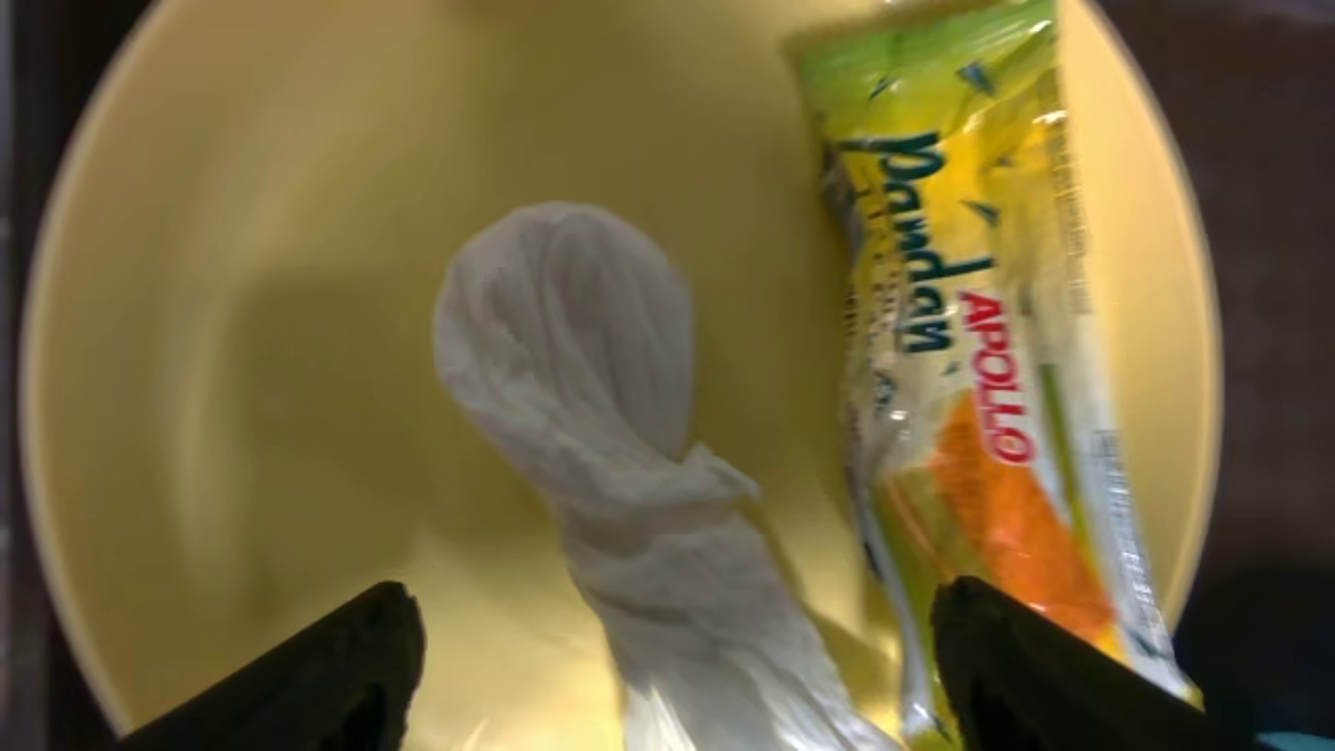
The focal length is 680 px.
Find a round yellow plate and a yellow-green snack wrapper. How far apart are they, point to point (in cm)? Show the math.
Round yellow plate: at (318, 134), depth ≈ 9.7 cm
Yellow-green snack wrapper: at (985, 451), depth ≈ 12.2 cm
Offset in the image plane ≈ 11.8 cm
Depth offset = 12.2 − 9.7 = 2.5 cm
Straight-line distance = √(offset in the image plane² + depth offset²) = √(11.8² + 2.5²) = 12.1 cm
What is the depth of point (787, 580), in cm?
12.8
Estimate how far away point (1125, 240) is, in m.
0.128
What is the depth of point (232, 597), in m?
0.098
